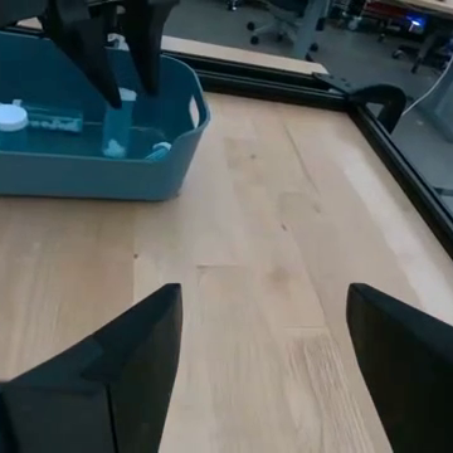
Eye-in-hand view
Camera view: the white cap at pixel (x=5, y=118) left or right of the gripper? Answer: left
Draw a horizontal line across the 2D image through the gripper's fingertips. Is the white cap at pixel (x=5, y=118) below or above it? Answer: above
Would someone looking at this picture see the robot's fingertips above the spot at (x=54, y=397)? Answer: yes
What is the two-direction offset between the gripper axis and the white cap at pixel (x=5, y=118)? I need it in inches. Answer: left 6.6 inches; up 1.1 inches
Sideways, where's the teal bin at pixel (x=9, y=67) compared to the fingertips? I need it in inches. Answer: left 8.1 inches
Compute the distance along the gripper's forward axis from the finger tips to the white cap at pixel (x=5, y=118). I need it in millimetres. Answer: about 204 millimetres
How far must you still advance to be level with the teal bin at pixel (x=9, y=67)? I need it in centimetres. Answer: about 29.6 centimetres
